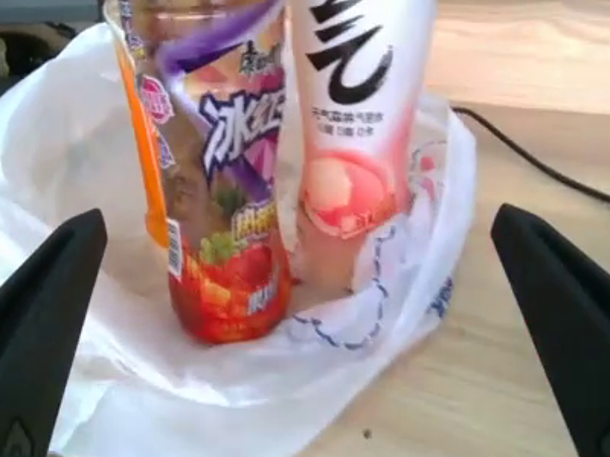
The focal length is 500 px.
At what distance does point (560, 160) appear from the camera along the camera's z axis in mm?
447

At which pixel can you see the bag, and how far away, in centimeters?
[25,198], 24.8 centimeters

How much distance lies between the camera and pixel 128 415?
18.7cm

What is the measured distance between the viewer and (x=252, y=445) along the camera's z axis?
183 millimetres

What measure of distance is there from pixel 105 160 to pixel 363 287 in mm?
185

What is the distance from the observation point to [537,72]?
0.532 metres

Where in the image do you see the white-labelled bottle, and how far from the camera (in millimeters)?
[360,122], 241 millimeters

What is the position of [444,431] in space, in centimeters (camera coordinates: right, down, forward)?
(6.0, 8.8, 21.8)

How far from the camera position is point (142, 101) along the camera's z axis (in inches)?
7.74

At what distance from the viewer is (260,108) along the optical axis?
0.631 feet

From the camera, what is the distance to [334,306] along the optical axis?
0.237 m

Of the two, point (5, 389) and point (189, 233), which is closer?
point (5, 389)

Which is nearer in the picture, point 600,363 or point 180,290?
point 600,363

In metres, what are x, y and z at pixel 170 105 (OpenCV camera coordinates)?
(-0.051, -0.046, 0.187)

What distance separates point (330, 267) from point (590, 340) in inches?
7.83

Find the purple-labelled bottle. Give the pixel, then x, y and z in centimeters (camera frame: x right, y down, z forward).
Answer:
(215, 168), at (-3.6, -2.4, 20.1)

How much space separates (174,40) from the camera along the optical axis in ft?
0.565

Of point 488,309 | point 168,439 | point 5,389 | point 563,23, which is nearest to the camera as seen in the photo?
point 5,389

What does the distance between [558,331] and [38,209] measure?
0.249 meters

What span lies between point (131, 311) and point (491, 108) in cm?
45.8
